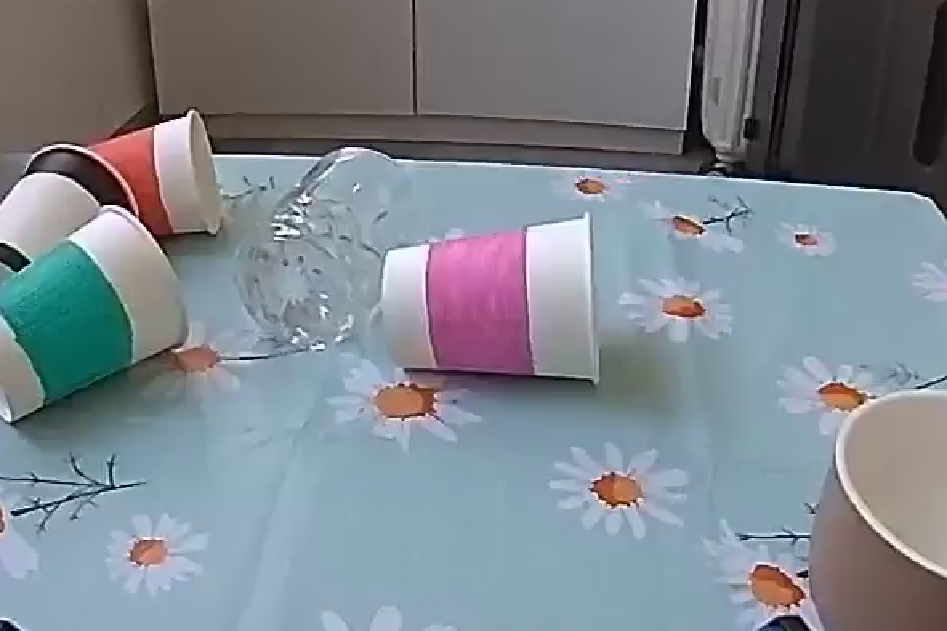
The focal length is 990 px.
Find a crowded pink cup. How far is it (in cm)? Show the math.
Position in the image: (491, 306)
Opposite edges: (380, 309), (595, 299)
Size in pixels = sqrt((595 - 380)^2 + (309 - 299)^2) = 215 px
Physical size ≈ 9.2 cm
Depth = focal length * physical size / size in pixels = 990 * 9.2 / 215 = 42.4 cm
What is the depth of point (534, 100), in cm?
175.5
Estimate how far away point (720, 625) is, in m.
0.321
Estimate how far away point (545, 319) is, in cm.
40.5
